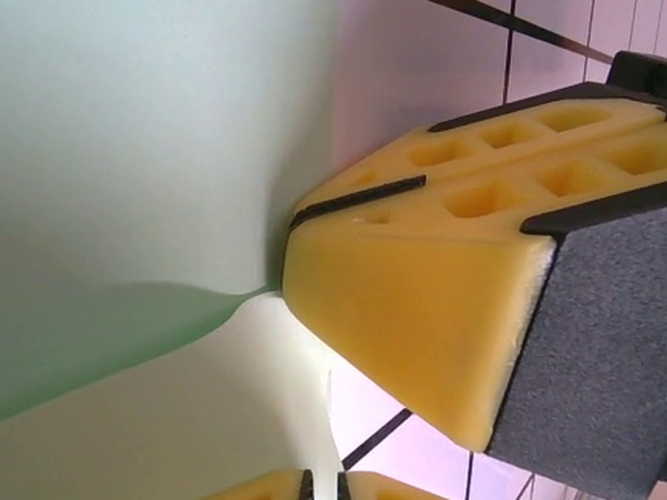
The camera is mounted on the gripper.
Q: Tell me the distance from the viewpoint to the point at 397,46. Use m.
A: 0.124 meters
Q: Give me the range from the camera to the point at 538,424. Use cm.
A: 8.6 centimeters
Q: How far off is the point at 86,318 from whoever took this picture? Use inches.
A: 2.8 inches
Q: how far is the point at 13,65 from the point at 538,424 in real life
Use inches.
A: 3.1 inches
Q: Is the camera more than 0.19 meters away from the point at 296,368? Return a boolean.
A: False
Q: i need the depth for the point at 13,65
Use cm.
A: 6.0 centimeters
